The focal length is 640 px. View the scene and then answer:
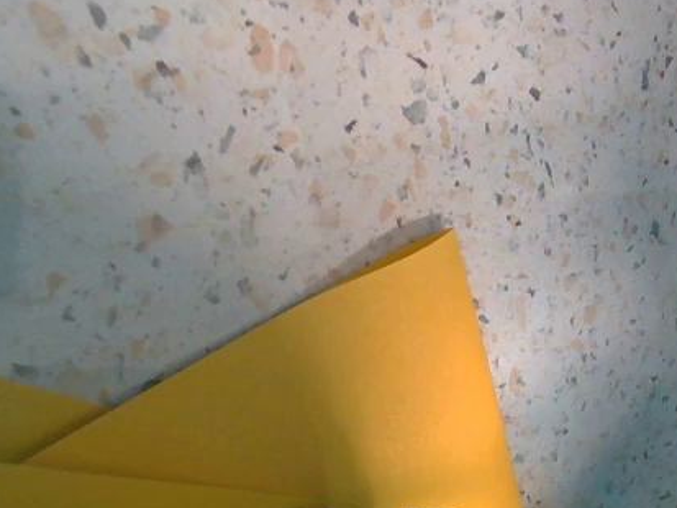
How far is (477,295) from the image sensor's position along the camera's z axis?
107mm

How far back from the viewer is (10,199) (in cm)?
6.6

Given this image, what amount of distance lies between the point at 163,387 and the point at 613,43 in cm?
10.3

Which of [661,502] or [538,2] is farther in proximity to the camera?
[661,502]

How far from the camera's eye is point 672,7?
5.23 inches

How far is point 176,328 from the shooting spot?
0.077 meters

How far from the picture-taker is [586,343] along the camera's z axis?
0.414 feet

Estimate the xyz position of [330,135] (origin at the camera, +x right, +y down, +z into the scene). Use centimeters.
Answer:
(-0.1, -1.6, 8.8)

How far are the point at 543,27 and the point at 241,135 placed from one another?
61 millimetres

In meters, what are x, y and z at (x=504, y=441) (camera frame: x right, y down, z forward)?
(0.030, 0.034, 0.113)

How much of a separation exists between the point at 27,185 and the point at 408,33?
56mm

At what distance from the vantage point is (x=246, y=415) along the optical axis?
0.083 m

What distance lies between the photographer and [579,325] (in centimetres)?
12.4

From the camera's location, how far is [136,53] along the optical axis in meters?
0.073

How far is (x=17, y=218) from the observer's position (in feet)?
0.220

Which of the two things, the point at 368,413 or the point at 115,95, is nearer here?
the point at 115,95

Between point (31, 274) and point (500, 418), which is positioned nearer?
point (31, 274)

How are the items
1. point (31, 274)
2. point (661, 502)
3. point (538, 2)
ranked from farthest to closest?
point (661, 502) → point (538, 2) → point (31, 274)

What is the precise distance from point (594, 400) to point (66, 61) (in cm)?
11.4

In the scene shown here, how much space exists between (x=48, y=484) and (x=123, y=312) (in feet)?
0.067

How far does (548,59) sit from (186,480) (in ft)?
0.294

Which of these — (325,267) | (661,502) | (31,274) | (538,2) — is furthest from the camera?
(661,502)

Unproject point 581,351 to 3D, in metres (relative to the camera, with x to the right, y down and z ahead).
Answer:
(0.049, 0.020, 0.125)
